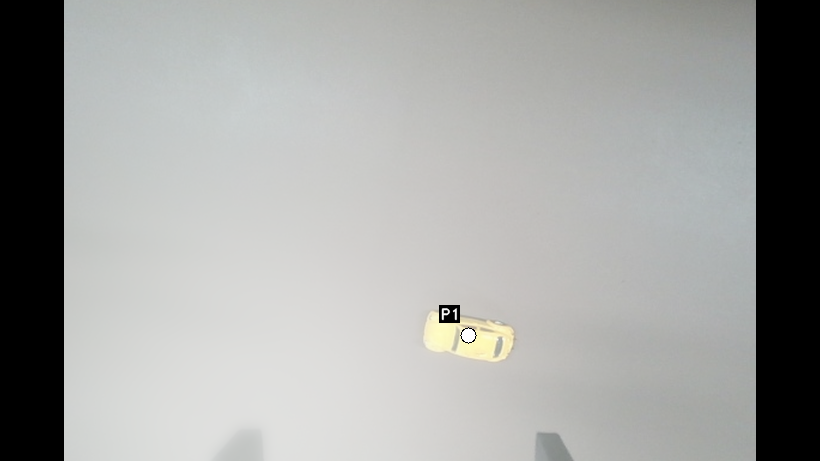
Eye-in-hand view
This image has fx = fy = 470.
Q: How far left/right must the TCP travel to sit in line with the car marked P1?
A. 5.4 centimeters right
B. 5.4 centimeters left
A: A.
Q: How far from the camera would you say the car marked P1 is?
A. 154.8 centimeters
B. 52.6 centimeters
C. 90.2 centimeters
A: B.
